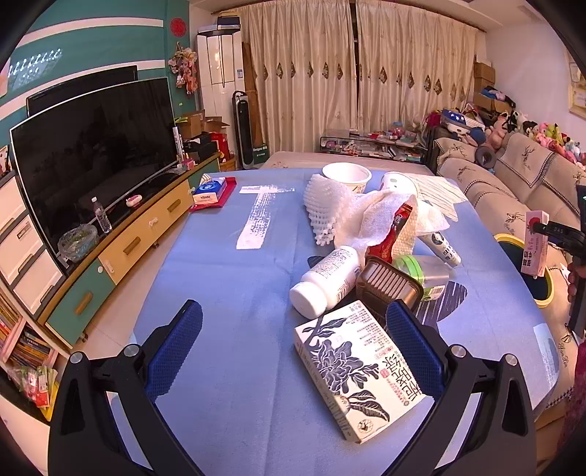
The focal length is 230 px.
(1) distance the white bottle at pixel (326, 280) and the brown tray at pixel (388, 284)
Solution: Roughly 2.4 inches
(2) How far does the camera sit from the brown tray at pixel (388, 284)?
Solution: Roughly 7.6 inches
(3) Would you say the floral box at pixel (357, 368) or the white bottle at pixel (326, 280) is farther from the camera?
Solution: The white bottle
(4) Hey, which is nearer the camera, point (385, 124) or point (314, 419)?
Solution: Point (314, 419)
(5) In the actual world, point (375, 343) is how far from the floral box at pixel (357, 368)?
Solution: Roughly 1.2 inches
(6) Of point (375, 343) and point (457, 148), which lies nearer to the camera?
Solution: Point (375, 343)
